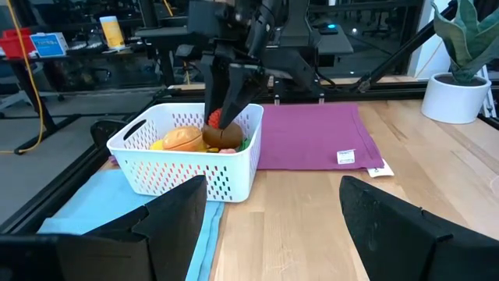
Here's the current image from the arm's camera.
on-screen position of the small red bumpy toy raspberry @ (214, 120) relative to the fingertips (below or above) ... above
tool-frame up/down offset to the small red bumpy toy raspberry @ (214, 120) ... down 1.1 inches
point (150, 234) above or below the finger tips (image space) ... below
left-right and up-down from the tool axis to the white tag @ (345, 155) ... right 5.3 inches; down 3.8 inches
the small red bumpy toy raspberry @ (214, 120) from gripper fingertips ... 9.0 inches
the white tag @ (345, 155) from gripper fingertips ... 12.3 inches
